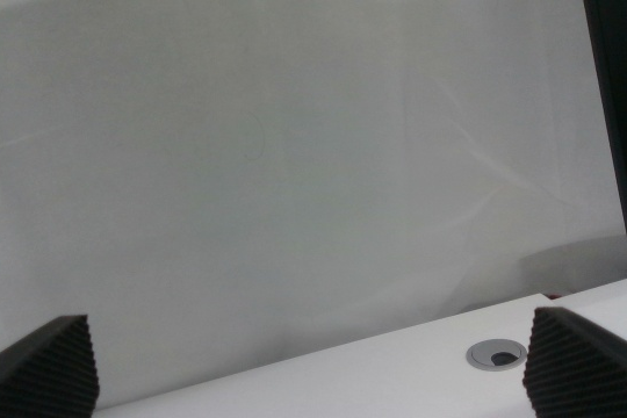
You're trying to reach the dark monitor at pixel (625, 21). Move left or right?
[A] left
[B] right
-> B
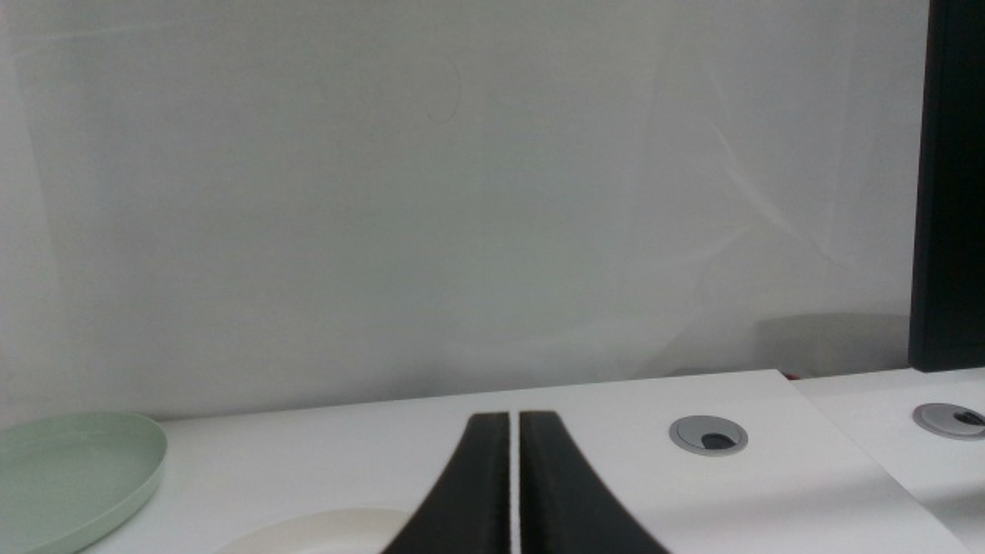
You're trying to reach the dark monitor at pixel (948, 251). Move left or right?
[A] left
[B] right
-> B
